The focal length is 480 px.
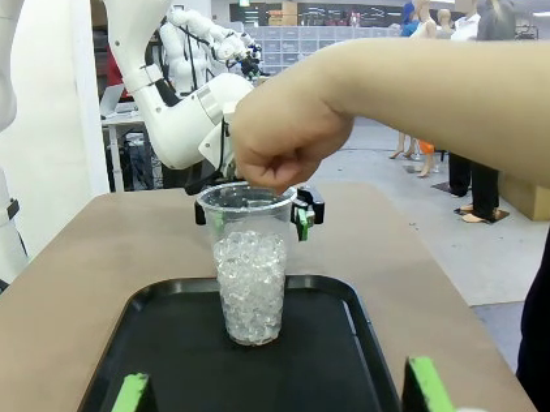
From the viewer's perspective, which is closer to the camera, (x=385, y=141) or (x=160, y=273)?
(x=160, y=273)

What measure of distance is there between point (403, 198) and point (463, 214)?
542 mm

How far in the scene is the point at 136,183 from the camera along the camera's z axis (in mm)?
3535

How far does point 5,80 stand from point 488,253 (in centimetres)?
267.2

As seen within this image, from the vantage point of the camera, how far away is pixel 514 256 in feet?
8.598

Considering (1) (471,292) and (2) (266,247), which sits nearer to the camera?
(2) (266,247)

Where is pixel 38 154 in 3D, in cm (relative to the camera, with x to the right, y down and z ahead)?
(-96.3, -22.0, 177.5)

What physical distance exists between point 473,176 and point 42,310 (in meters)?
3.126

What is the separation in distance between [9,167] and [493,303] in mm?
2323

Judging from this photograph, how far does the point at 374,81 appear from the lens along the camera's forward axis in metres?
0.279

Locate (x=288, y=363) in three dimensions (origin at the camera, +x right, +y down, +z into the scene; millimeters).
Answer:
(14, 139, 407)

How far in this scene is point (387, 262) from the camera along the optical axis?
0.592 m

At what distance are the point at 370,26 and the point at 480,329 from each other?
218.10 inches

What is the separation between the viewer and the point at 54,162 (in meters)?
1.795

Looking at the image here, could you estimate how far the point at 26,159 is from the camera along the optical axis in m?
1.775

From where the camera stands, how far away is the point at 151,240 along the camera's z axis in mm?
706

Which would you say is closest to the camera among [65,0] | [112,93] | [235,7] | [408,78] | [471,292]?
[408,78]

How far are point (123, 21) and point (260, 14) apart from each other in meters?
5.088

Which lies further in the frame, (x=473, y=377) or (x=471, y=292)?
(x=471, y=292)

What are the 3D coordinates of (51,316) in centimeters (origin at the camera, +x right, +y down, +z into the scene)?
(-25.7, 12.6, 49.6)

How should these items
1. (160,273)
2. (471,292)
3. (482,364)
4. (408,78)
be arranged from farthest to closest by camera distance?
(471,292), (160,273), (482,364), (408,78)

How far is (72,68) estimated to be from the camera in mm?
1695

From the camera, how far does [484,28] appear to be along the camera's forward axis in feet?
8.777
